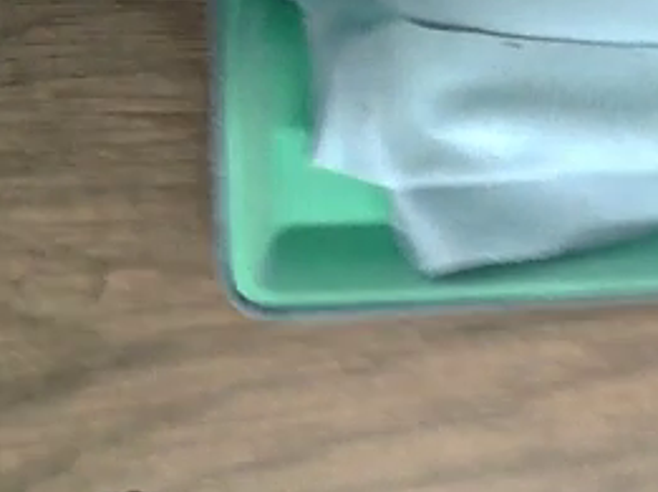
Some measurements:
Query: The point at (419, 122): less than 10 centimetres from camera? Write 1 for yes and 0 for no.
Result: 0
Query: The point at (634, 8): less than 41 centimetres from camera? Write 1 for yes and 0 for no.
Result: 1
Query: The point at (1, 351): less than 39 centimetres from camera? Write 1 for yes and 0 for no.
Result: 1
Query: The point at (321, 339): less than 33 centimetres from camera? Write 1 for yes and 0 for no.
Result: 1
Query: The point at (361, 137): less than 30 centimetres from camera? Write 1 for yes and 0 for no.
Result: 1
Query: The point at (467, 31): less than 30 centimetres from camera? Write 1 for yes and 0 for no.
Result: 1
